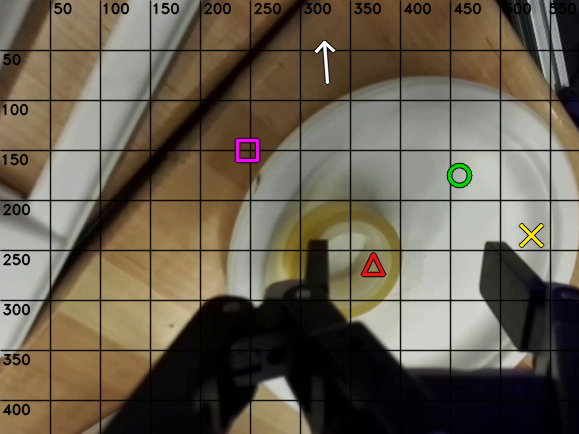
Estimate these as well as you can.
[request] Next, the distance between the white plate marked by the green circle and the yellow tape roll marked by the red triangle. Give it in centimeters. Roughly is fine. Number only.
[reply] 5
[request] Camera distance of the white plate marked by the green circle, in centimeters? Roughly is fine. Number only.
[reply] 18
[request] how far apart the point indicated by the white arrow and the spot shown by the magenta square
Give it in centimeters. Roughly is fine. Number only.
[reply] 5
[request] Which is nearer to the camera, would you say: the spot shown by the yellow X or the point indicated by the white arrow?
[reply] point indicated by the white arrow
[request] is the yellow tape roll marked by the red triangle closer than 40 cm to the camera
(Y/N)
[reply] Y
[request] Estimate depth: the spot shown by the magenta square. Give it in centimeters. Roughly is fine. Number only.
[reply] 17
